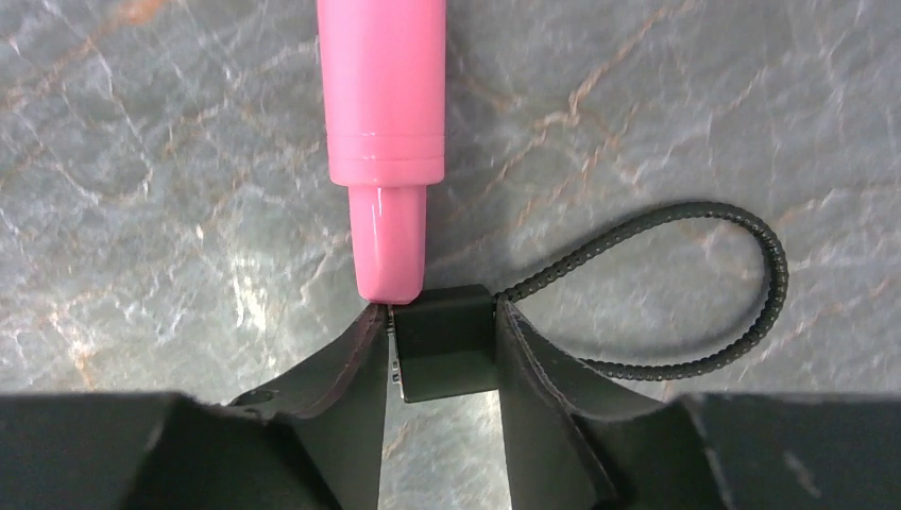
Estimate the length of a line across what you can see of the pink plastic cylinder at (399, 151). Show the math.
Real size: about 3.1 cm
Endpoints: (328, 151), (443, 151)
Size in the image = 443 - 328 = 115 px
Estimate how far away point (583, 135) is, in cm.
14.8
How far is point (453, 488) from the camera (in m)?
0.18
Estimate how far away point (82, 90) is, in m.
0.13
